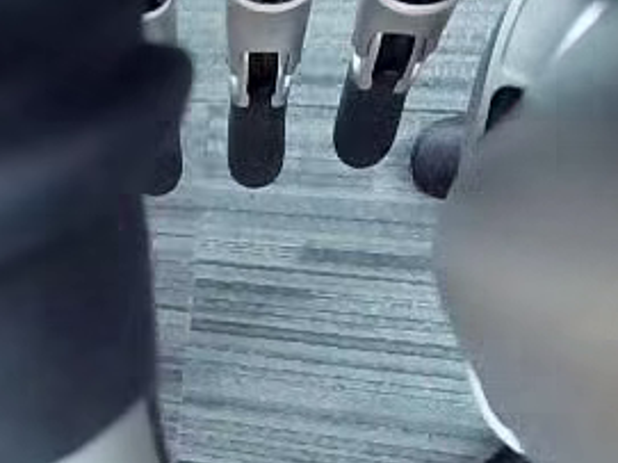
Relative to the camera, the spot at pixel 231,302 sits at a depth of 0.587 m.
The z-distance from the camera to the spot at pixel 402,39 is 0.145 m.
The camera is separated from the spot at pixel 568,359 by 0.157 m.
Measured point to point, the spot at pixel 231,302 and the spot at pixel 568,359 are 0.448 m apart.
